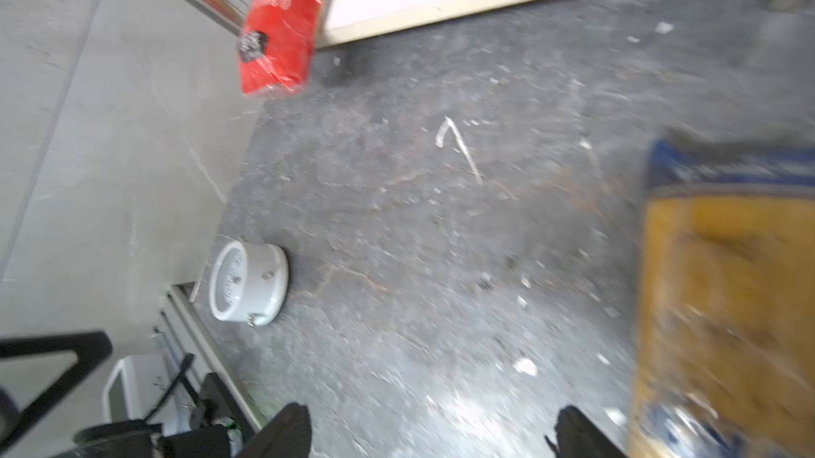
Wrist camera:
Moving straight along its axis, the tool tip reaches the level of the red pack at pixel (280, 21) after 10 inches.
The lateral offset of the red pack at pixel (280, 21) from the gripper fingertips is 5 inches to the left.
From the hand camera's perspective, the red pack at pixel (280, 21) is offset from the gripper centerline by 5 inches up.
